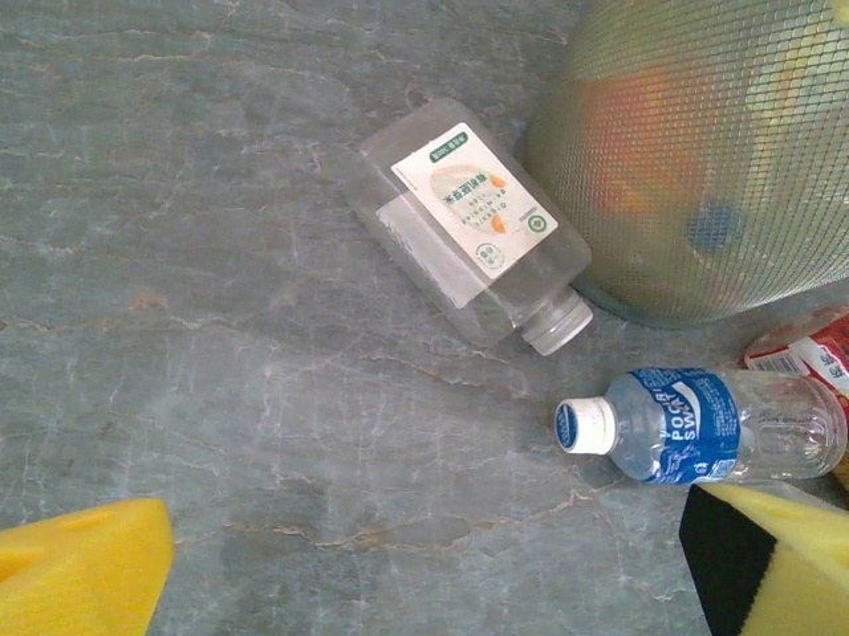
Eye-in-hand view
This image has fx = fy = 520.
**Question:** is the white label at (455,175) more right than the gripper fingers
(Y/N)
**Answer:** Y.

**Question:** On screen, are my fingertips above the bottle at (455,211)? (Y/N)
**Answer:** N.

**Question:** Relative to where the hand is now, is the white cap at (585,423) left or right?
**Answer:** Right.

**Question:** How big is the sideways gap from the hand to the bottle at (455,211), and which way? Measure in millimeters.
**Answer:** Right 17 mm.

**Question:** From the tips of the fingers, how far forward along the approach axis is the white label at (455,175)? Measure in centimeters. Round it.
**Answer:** Around 24 cm.

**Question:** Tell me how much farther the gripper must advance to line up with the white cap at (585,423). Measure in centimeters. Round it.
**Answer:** Around 16 cm.

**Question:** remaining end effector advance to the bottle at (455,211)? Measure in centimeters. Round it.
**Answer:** Around 22 cm.

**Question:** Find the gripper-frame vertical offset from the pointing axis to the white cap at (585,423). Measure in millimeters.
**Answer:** Down 100 mm.

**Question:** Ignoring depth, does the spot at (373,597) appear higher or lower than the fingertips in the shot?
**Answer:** Lower.

